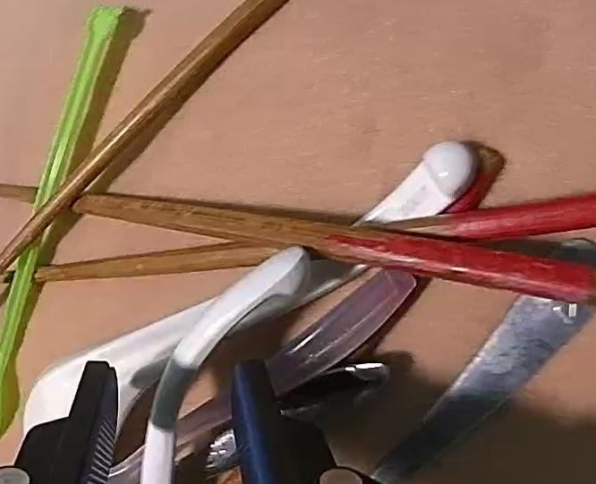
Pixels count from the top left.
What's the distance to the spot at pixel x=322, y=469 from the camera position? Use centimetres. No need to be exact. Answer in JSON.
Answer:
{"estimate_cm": 9}
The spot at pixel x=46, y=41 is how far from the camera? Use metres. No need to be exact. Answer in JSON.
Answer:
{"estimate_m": 0.19}
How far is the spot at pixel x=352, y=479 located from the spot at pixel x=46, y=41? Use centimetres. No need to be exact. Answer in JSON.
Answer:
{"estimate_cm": 19}
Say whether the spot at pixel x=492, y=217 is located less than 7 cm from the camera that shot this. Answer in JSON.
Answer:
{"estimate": false}
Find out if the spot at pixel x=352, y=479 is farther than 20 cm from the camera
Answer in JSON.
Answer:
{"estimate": false}
